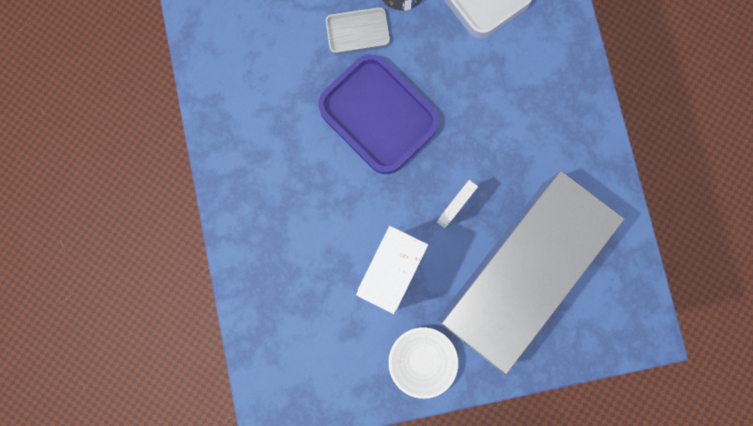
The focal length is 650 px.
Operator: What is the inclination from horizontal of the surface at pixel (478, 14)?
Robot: 0 degrees
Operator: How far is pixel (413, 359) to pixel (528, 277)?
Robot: 7 inches
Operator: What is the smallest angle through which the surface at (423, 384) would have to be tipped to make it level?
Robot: 45 degrees
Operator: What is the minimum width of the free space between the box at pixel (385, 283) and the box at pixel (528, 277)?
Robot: 2 inches
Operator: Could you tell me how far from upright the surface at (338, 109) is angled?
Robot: 90 degrees
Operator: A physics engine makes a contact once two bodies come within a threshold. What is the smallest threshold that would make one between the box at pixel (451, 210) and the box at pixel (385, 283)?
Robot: 2 inches
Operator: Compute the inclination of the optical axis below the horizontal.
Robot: 83 degrees
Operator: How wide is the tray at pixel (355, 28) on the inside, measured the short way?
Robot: 2 inches
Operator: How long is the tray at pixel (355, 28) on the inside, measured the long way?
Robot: 3 inches
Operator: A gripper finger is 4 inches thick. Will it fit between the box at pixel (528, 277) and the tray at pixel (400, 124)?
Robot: yes
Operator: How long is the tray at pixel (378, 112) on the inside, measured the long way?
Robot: 5 inches
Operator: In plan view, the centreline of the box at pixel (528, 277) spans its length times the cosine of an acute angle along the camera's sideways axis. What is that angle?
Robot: 51 degrees
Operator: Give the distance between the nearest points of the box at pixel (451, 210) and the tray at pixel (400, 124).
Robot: 3 inches
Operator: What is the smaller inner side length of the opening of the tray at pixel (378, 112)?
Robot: 4 inches
